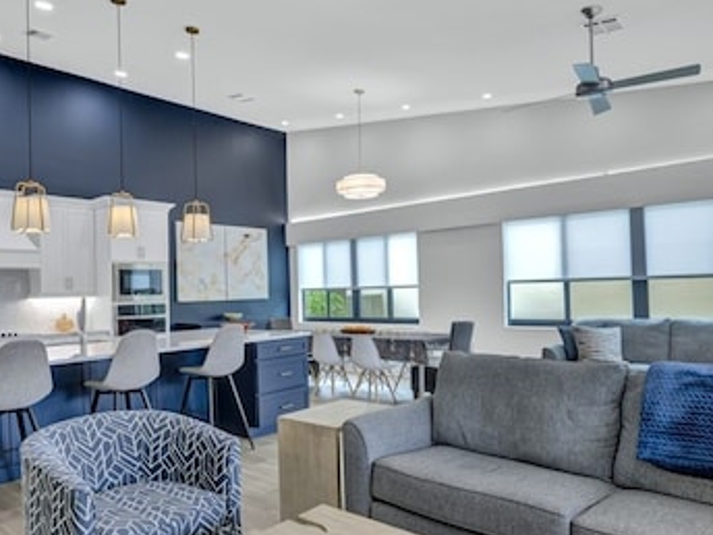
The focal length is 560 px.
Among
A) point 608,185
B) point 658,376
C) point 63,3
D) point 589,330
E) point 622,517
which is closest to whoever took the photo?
point 622,517

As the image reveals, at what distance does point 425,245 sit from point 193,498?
20.5 feet

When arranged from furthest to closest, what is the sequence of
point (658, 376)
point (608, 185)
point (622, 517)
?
1. point (608, 185)
2. point (658, 376)
3. point (622, 517)

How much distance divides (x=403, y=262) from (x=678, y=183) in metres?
3.40

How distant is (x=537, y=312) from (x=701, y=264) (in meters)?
1.72

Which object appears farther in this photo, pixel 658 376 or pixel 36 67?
pixel 36 67

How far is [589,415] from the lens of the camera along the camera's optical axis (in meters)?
2.56

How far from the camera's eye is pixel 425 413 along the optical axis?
2.91m

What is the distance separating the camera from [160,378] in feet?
14.3

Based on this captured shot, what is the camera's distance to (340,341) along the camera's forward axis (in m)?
6.89

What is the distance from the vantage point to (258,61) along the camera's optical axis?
5.66 m

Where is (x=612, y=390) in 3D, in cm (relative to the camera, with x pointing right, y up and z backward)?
(110, -55, -259)

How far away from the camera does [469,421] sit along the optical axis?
2812mm

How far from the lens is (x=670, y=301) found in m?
6.57

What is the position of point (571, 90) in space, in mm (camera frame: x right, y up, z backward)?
(2252, 1888, -6561)

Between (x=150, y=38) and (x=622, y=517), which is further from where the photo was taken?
(x=150, y=38)

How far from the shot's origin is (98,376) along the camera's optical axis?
12.3 ft

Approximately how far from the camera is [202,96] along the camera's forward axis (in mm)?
6828

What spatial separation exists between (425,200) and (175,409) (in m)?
4.83

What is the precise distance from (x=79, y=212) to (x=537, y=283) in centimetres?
553

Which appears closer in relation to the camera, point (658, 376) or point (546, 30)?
point (658, 376)

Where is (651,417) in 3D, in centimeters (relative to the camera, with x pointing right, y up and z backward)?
(116, -61, -239)

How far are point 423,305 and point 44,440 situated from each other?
6.37m
